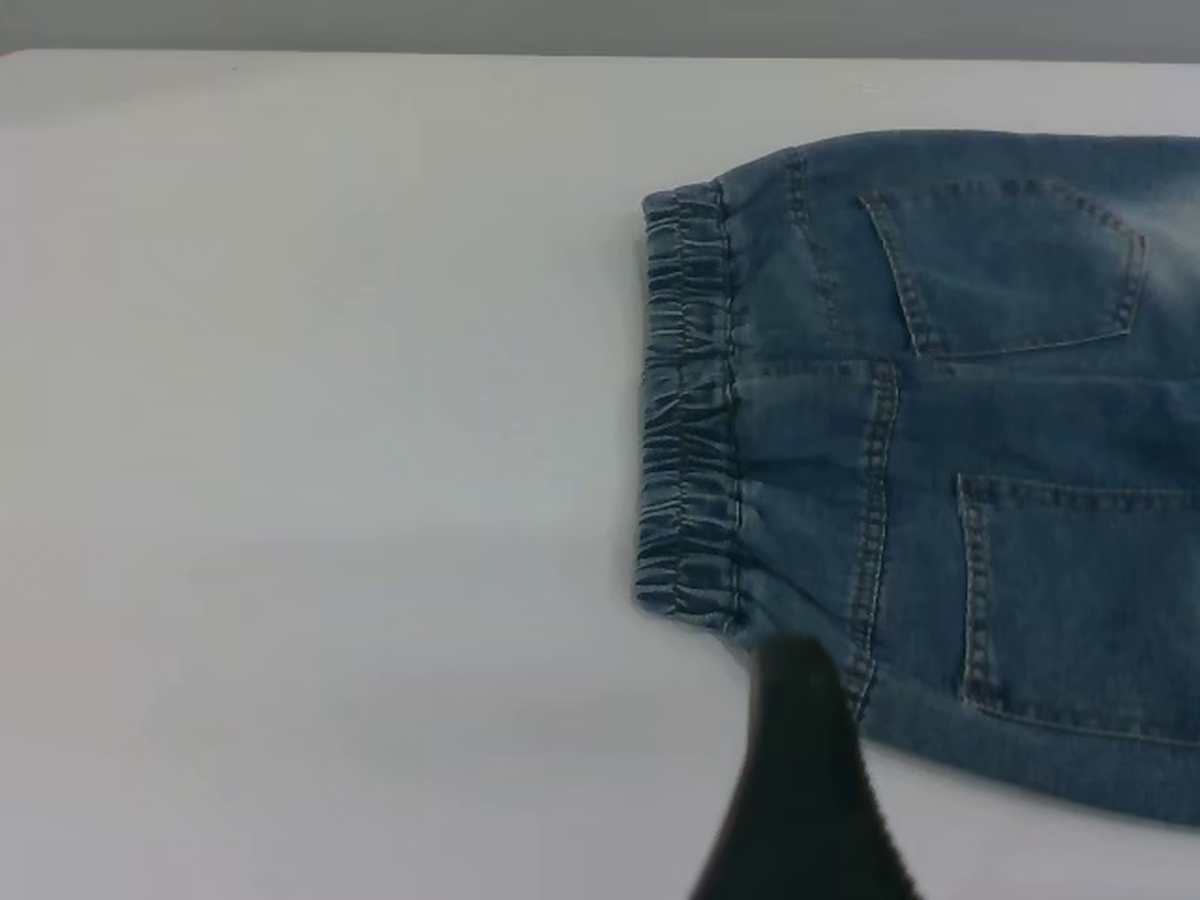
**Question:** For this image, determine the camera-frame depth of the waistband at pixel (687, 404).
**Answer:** 52.3 centimeters

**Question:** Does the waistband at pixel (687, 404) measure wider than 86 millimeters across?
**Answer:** no

